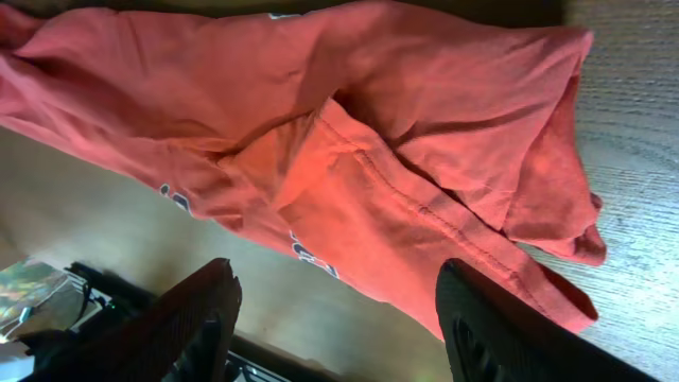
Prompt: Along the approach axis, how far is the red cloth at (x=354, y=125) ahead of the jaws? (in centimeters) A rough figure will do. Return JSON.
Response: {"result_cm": 9}

